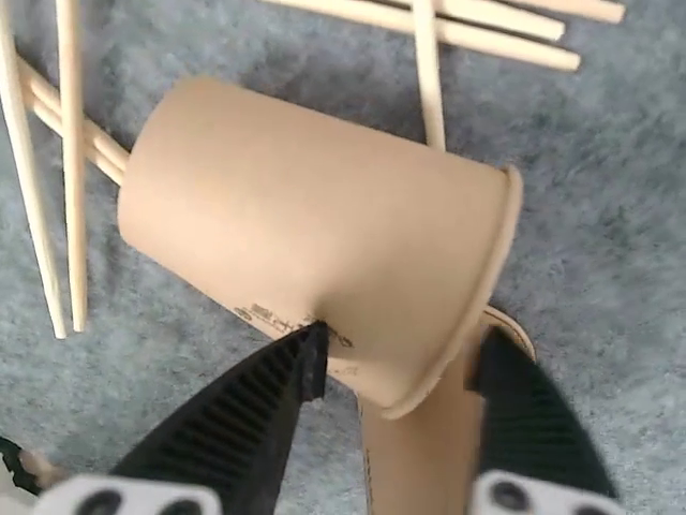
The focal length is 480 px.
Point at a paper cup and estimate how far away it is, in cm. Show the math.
Position in the image: (311, 225)
Opposite edges: (119, 195), (486, 303)
Span in pixels = sqrt((486 - 119)**2 + (303 - 195)**2) = 383 px
Real span ~ 9.7 cm
Distance = focal length * real span / span in pixels = 480 * 9.7 / 383 = 12.2 cm
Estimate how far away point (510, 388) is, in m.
0.101
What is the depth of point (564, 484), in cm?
7.8
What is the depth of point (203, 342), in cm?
19.8
